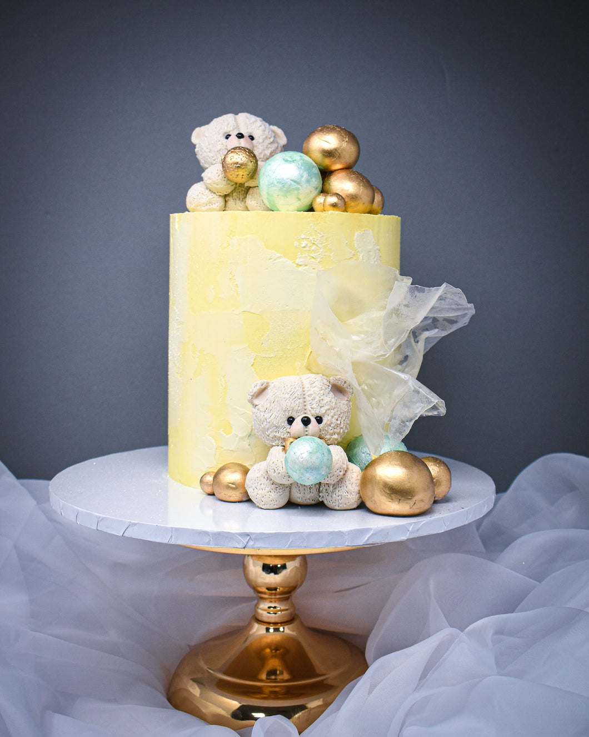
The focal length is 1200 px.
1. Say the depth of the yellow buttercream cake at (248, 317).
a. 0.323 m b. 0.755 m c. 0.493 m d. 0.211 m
b
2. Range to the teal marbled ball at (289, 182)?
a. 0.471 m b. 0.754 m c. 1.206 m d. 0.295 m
b
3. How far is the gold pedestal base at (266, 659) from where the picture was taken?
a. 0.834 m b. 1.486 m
a
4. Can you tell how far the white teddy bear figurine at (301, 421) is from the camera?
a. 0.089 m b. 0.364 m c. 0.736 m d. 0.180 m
c
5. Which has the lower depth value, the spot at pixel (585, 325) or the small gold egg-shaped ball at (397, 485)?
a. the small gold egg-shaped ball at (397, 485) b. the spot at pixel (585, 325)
a
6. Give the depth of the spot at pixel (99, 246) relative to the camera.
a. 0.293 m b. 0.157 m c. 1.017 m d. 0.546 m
c
